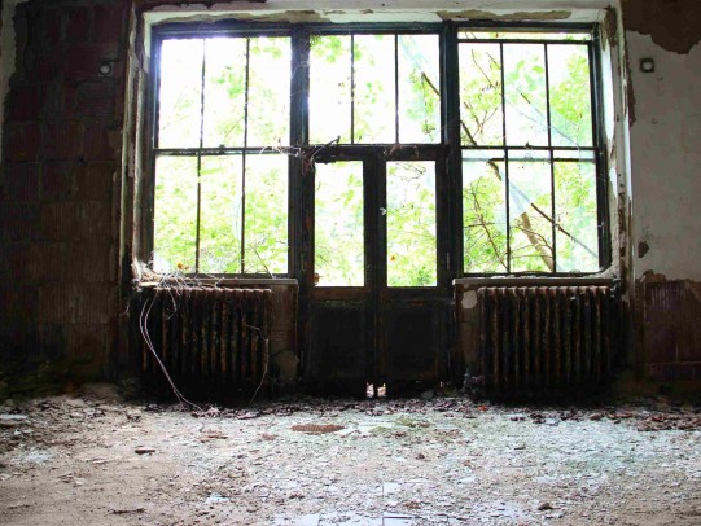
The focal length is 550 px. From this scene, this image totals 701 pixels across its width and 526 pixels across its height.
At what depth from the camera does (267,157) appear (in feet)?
12.0

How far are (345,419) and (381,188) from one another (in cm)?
150

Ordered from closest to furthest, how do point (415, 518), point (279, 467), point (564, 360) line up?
point (415, 518), point (279, 467), point (564, 360)

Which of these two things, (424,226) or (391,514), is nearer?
(391,514)

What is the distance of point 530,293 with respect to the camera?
328 cm

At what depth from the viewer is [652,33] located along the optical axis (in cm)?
338

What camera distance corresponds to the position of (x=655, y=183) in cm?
331

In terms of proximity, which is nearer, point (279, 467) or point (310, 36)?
point (279, 467)

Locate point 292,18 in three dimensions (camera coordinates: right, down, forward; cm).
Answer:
(-39, -163, 367)

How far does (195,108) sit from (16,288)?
159 cm

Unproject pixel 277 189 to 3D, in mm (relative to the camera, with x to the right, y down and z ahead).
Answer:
(-478, -484, 3641)

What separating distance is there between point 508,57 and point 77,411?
3.37 metres

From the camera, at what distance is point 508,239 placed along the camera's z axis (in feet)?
11.6

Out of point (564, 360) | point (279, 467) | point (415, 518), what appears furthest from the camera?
point (564, 360)

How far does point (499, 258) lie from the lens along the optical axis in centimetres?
355

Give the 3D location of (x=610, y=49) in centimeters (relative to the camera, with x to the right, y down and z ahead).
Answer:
(168, -137, 350)

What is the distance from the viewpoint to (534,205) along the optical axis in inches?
140

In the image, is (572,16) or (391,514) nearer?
(391,514)

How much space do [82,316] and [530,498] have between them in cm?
282

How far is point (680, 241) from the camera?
3280 millimetres

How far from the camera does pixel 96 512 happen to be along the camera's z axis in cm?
161

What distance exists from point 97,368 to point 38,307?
0.53 metres

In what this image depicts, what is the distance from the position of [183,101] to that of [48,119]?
0.83 m
